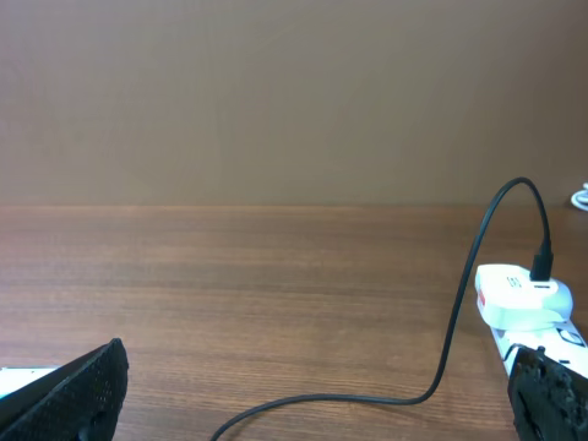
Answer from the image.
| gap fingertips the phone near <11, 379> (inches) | 14.5 |
